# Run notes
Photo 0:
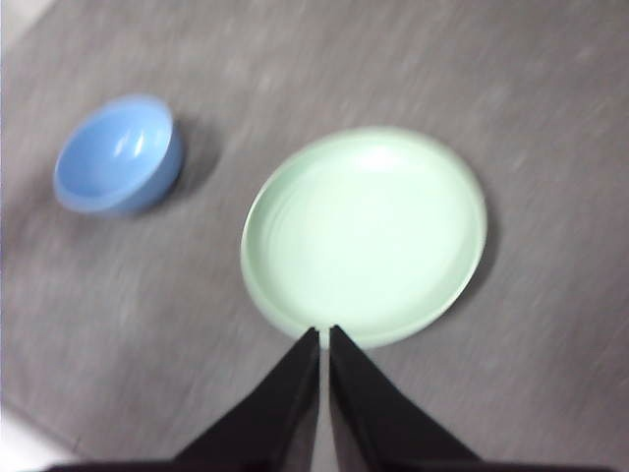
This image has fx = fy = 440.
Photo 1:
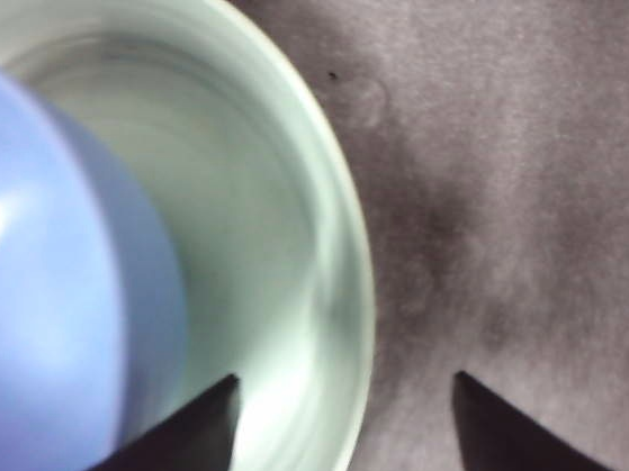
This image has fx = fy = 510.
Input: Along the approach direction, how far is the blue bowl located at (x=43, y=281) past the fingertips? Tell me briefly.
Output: Looks like 53 mm.
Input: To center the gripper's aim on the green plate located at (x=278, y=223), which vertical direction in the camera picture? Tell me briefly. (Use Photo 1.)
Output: Up, in its own frame.
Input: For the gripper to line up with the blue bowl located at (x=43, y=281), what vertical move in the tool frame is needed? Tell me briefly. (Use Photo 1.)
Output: That's 7 mm up, gripper frame.
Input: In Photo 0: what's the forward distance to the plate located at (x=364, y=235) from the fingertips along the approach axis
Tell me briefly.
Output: Close to 251 mm.
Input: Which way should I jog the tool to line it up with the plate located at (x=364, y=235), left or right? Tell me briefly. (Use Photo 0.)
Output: Easy: right.
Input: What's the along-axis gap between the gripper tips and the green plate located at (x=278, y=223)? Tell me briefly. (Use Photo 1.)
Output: 42 mm in the pointing direction.
